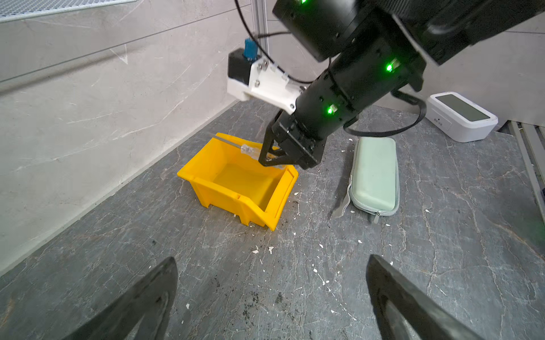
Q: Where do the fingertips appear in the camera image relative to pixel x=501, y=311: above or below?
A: above
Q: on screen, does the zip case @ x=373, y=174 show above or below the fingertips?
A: above
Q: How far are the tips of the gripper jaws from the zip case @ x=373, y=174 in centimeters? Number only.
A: 32.7
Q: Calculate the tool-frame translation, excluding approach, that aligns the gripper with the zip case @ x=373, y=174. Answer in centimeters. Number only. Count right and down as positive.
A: (19.1, 8.8)
